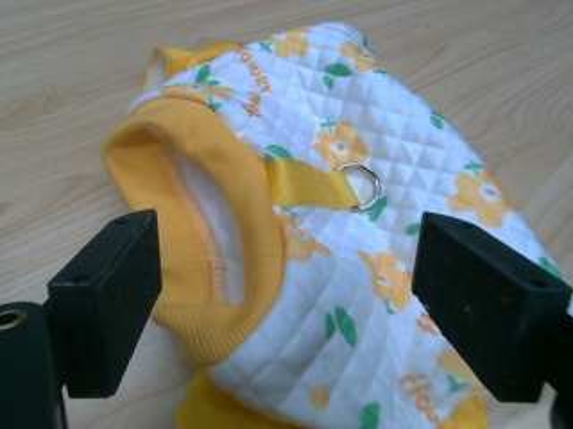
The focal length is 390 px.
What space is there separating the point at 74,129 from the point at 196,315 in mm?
141

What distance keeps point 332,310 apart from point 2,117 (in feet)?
0.663

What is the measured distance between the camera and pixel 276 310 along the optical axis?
120mm

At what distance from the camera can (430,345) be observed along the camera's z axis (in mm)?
145

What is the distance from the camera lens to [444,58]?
28.0cm

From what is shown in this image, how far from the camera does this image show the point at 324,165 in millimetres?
191

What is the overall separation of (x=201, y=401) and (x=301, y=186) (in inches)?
3.47

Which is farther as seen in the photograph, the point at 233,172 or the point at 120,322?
the point at 233,172

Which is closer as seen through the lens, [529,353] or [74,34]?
[529,353]

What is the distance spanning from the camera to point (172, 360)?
0.486ft

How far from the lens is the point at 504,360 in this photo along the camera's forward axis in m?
0.073

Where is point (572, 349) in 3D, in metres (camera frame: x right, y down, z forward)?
(0.046, 0.022, 0.067)

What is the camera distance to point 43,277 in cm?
15.7

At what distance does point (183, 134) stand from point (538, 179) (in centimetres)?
19.7

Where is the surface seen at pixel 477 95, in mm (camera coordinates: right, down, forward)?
(122, -77, 262)

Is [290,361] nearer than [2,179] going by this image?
Yes

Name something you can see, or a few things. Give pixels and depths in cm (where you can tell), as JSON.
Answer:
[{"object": "yellow strap", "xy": [301, 183], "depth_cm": 16.1}, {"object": "small metal D-ring", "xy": [360, 185]}]

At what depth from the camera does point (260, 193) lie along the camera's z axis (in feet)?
0.489
